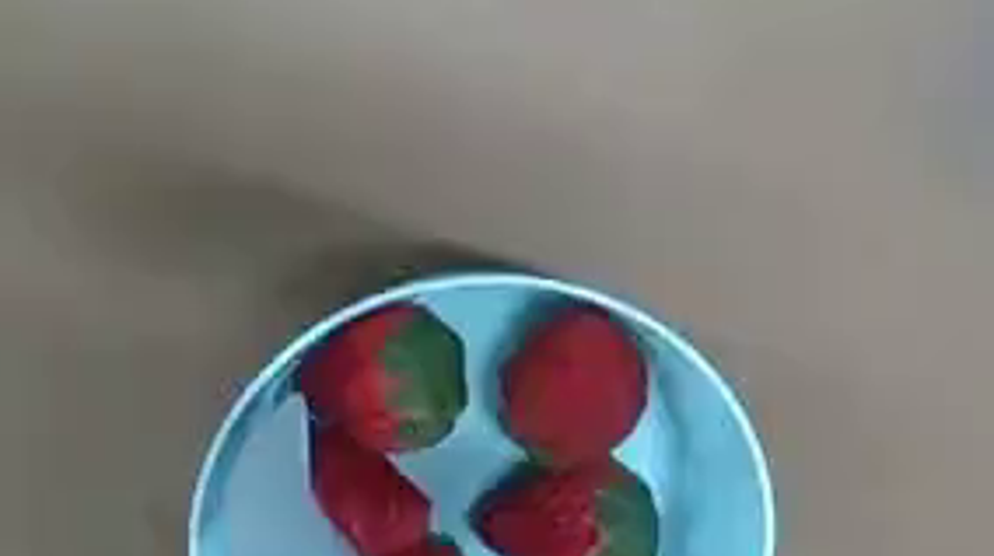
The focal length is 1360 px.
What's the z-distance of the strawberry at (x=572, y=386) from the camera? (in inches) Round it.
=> Approx. 11in
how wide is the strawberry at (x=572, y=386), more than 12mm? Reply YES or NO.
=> YES
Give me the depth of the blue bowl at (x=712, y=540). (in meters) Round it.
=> Approx. 0.30m
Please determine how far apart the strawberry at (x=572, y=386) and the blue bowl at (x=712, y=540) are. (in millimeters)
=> Approx. 49mm
